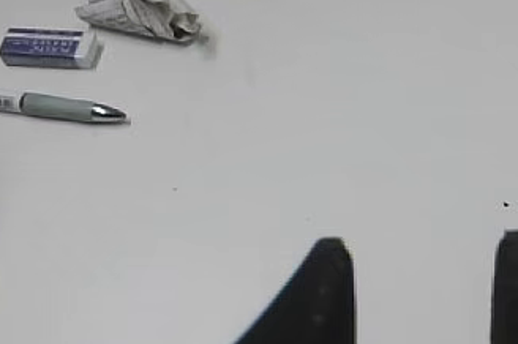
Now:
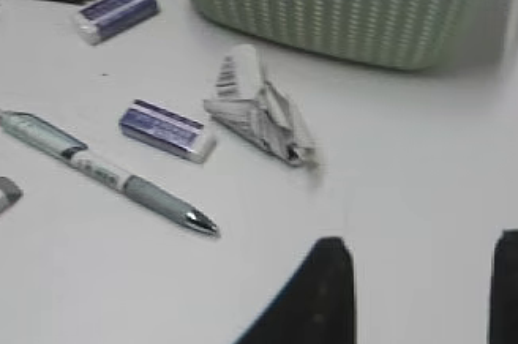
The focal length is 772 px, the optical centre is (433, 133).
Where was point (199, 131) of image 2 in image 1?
[80, 38]
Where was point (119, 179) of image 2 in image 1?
[13, 99]
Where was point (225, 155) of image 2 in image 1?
[113, 54]
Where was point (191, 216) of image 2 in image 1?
[96, 110]
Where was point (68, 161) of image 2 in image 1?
out of view
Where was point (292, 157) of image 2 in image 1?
[180, 34]
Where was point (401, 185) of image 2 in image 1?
[295, 31]
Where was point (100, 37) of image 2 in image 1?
out of view
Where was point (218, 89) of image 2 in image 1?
out of view
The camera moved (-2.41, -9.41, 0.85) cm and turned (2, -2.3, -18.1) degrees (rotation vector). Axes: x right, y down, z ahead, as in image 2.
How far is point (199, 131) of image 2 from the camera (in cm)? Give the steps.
Same point in image 1: (80, 38)
Lens distortion: small
Without the rotation = (80, 38) rotated by (-2, 2.3, 18.1) degrees = (160, -32)
Shift in y = -32 - 131 = -163 px
Pixels from centre = -32 - 133 = -165 px
Depth = (focal length * move down - pixels from centre * move ahead) / shift = (772 * (-9.41) - (-165) * 0.85) / (-163) = (-7264.52 - (-140.25)) / (-163) = -7124.27 / (-163) = 43.7 cm
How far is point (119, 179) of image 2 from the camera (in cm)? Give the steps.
Same point in image 1: (13, 99)
Lens distortion: small
Without the rotation = (13, 99) rotated by (-2, 2.3, 18.1) degrees = (80, 5)
Shift in y = 5 - 179 = -174 px
Pixels from centre = 5 - 133 = -128 px
Depth = (focal length * move down - pixels from centre * move ahead) / shift = (772 * (-9.41) - (-128) * 0.85) / (-174) = (-7264.52 - (-108.8)) / (-174) = -7155.72 / (-174) = 41.1 cm
